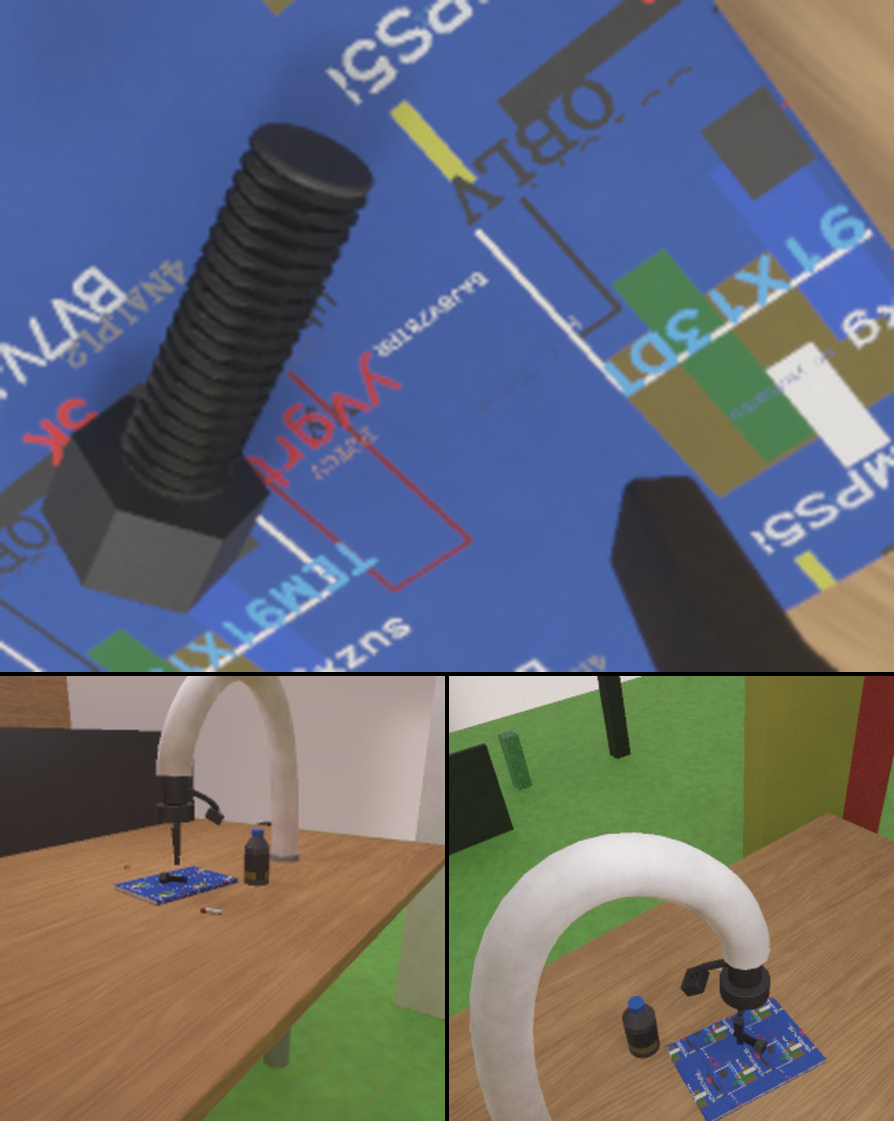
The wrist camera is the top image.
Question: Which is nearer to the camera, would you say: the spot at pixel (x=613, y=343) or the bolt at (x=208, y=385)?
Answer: the bolt at (x=208, y=385)

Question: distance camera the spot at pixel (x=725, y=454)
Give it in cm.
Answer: ~19.6 cm

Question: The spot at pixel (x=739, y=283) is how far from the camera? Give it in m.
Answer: ~0.179 m

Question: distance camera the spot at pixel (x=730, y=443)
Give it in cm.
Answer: ~19.5 cm

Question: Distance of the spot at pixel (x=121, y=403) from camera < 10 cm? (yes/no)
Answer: no

